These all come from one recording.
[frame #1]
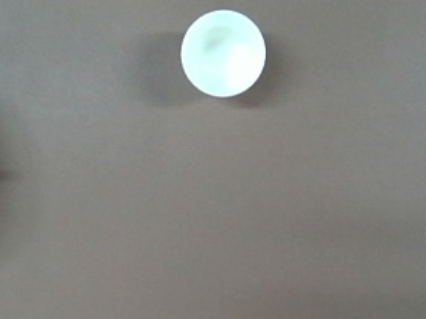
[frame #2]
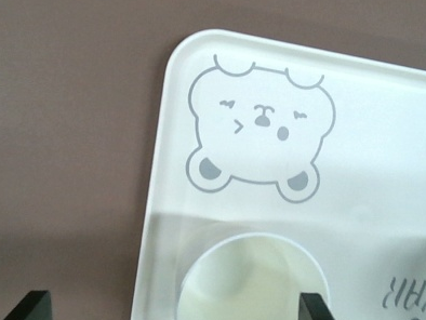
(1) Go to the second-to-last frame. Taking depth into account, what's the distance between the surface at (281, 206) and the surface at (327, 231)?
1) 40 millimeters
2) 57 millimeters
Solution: 2
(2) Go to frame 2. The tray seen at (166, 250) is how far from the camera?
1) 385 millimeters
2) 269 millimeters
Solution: 2
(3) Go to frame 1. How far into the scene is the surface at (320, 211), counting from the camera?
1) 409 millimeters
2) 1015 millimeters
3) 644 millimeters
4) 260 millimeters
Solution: 3
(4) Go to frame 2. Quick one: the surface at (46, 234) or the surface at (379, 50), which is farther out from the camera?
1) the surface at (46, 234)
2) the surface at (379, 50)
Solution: 2
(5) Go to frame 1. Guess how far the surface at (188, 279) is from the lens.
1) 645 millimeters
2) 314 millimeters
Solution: 1
